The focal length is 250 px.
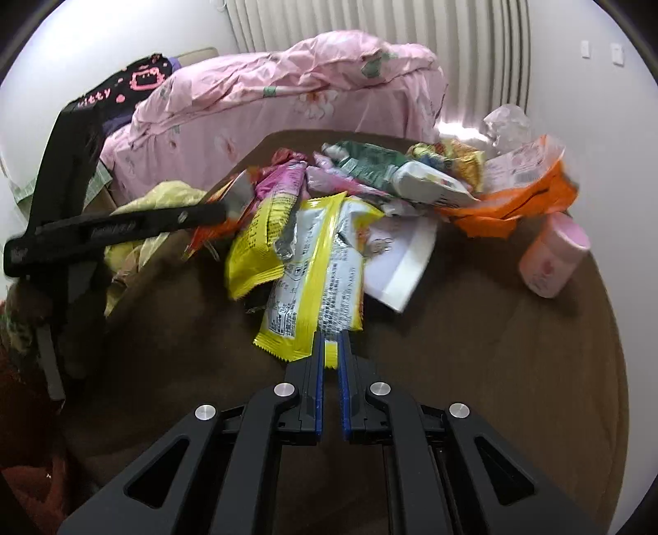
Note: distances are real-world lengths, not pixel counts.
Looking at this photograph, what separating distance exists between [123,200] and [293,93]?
1.54 metres

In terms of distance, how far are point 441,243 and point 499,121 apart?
1693 millimetres

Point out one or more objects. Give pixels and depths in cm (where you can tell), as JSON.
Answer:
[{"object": "pink pot", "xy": [551, 259]}, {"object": "orange bag", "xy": [514, 206], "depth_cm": 16.1}]

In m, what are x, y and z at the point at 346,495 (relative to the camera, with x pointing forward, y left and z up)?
(0.101, -0.009, -0.121)

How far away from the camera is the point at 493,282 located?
0.622 feet

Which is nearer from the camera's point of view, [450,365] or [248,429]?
[248,429]

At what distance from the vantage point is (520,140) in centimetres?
111.7

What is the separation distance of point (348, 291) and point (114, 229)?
5.40 inches

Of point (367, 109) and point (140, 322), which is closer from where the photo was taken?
point (140, 322)

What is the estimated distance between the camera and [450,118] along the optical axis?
65.15 inches

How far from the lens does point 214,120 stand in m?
0.56

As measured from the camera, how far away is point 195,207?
0.15 meters

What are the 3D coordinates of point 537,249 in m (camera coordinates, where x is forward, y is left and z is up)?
(0.170, -0.184, 0.025)

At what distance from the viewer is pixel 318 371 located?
0.09 metres

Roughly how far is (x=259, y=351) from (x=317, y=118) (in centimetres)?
49.1

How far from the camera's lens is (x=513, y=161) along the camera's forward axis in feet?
0.69

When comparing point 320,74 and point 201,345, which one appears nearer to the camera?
point 201,345

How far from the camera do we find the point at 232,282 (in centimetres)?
16.1
